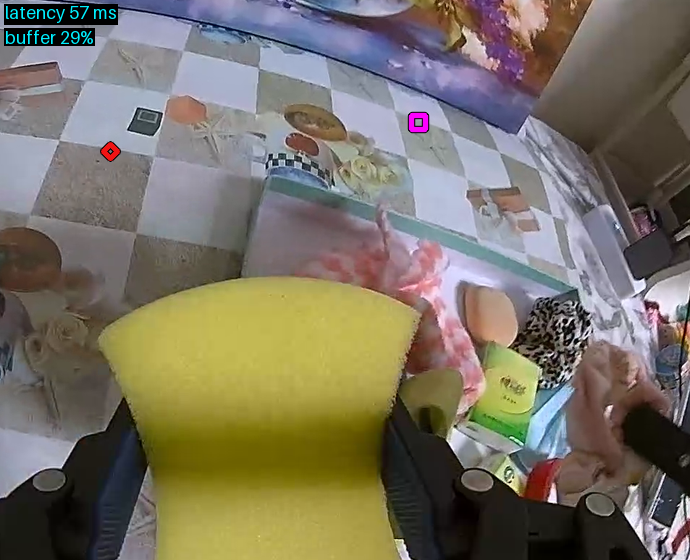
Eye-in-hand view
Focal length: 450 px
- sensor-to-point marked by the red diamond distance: 25 cm
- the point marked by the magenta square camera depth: 41 cm
